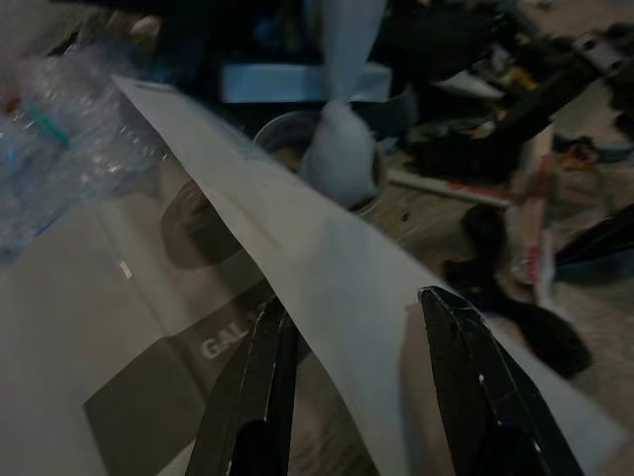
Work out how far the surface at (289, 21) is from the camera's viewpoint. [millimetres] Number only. 231
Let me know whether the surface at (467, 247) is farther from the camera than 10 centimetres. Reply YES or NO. YES
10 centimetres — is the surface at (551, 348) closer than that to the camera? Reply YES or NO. NO
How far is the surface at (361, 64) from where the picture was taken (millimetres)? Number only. 220
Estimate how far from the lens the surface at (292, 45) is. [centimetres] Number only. 23.7
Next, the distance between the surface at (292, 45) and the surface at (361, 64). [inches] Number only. 1.8
